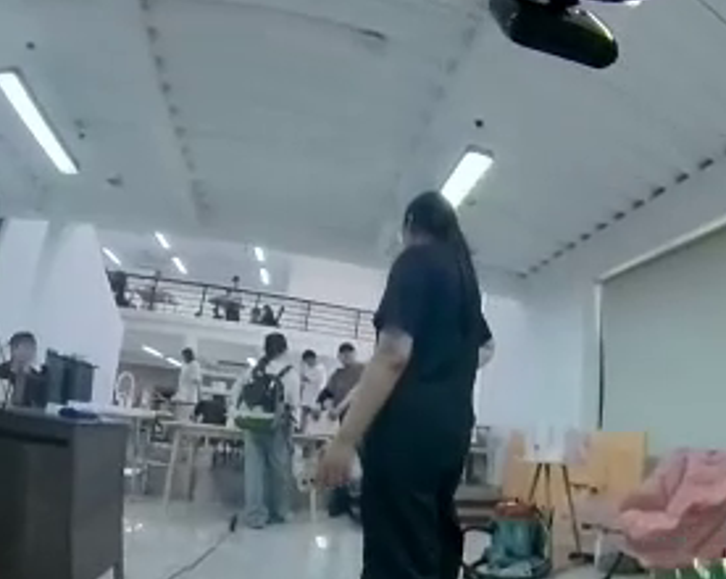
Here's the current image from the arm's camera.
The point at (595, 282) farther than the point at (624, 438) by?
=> 0.98 metres
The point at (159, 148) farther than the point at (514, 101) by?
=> 0.84 metres
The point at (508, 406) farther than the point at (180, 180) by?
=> 1.02 metres
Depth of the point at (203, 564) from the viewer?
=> 1.88 metres
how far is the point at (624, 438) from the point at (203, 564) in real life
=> 3.10 metres
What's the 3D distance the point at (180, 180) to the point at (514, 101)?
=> 2.82 metres
